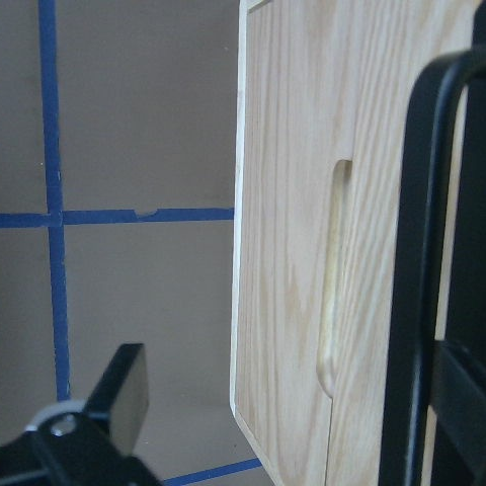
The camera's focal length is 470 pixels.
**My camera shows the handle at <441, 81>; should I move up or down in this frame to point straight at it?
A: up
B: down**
A

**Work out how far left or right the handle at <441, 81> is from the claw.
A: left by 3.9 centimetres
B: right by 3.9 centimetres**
B

